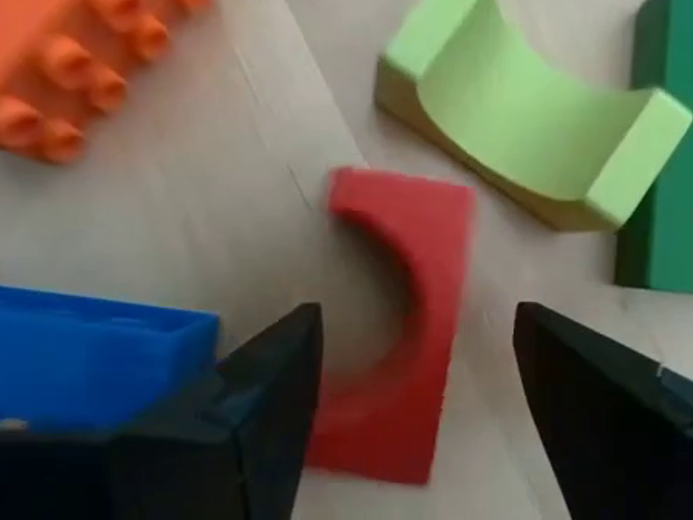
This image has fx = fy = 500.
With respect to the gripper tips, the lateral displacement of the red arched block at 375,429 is 1 cm to the left.
